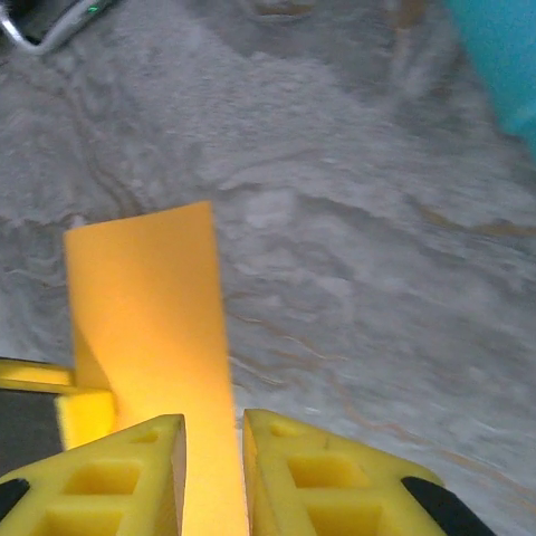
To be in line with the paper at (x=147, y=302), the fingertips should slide 0.032 meters to the left.
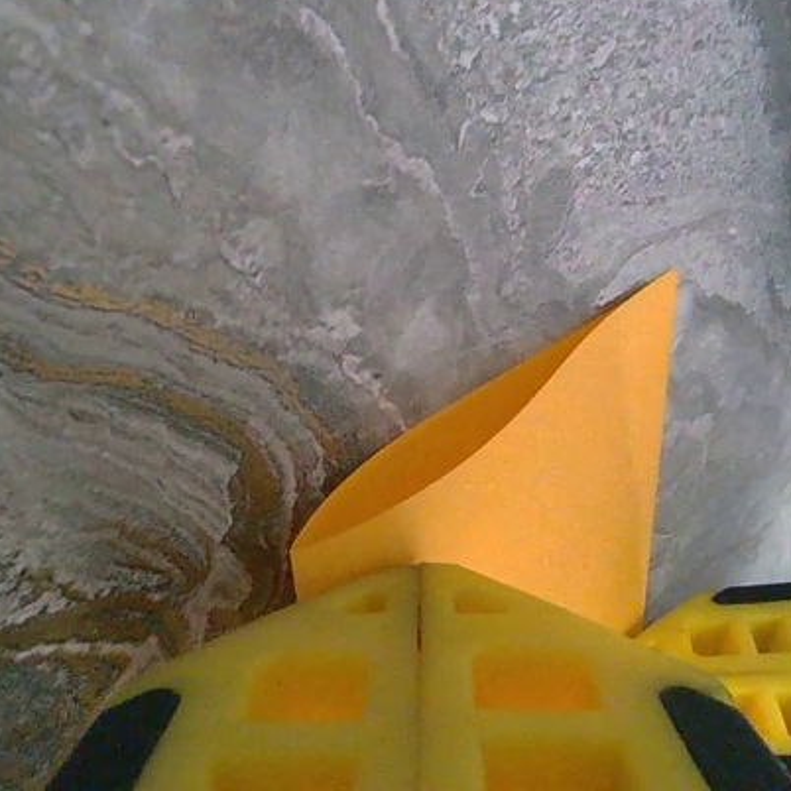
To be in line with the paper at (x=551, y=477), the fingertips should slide 0.023 meters to the right.
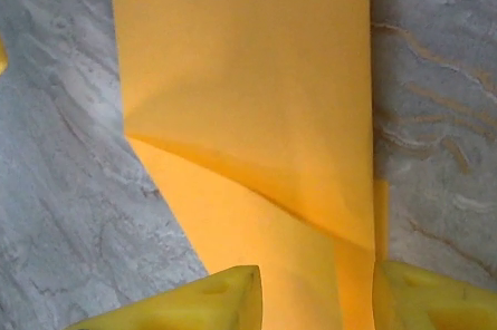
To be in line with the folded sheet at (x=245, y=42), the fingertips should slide 0.020 meters to the left.
